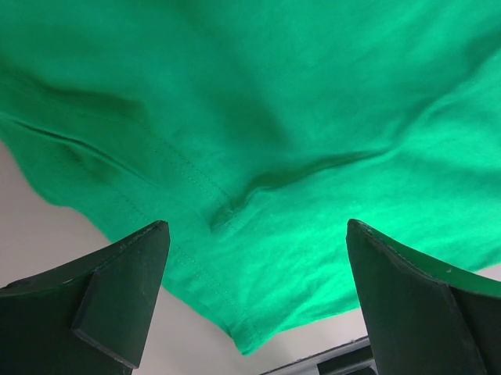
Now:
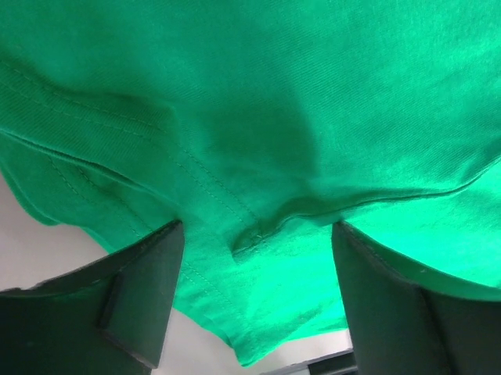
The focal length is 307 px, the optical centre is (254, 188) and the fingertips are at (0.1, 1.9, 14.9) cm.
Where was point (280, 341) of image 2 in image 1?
[276, 328]
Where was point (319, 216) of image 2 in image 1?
[280, 188]
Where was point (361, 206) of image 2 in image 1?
[313, 175]
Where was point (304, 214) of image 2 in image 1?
[267, 187]
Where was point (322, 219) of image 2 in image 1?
[284, 190]
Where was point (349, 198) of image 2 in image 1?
[303, 168]
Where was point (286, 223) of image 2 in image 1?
[252, 197]
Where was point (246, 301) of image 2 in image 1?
[236, 285]
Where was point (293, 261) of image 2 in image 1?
[272, 239]
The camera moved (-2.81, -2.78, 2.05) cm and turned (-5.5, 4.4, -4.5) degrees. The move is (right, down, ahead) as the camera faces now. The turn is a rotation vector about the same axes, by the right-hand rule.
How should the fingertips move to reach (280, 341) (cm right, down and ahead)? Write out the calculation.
Match in image 1: (276, 328)
Lens distortion: small
Corrected for the turn = (276, 328) rotated by (5.5, -4.4, 4.5) degrees = (243, 294)
Shift in y = 294 − 341 = -47 px
Pixels from centre = 294 − 188 = 106 px
Depth = (focal length × move down − pixels from centre × move ahead) / shift = (307 × (-2.78) − 106 × 2.05) / (-47) = (-853.46 − 217.3) / (-47) = -1070.76 / (-47) = 22.8 cm
Right of the camera ≈ 2.0 cm
Down from the camera ≈ 11.6 cm
Offset = (right, down, depth) − fingertips = (2.0, 11.6, 22.8) − (0.1, 1.9, 14.9) = (1.9, 9.7, 7.9) cm
Is that point where the fingertips would close? no
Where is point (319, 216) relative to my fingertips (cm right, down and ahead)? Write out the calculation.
Match in image 1: (280, 188)
Lens distortion: small
Corrected for the turn = (280, 188) rotated by (5.5, -4.4, 4.5) degrees = (258, 160)
Shift in x = 258 − 319 = -61 px
Pixels from centre = 258 − 254 = 4 px
Depth = (focal length × move right − pixels from centre × move ahead) / shift = (307 × (-2.81) − 4 × 2.05) / (-61) = (-862.67 − 8.2) / (-61) = -870.87 / (-61) = 14.3 cm
Right of the camera = (x − centre x) × depth / focal length = (319 − 254) × 14.3 / 307 = 3.0 cm
Down from the camera = (y − centre y) × depth / focal length = (216 − 188) × 14.3 / 307 = 1.3 cm
Offset = (right, down, depth) − fingertips = (3.0, 1.3, 14.3) − (0.1, 1.9, 14.9) = (2.9, -0.6, -0.6) cm
Is that point where the fingertips would close? maybe
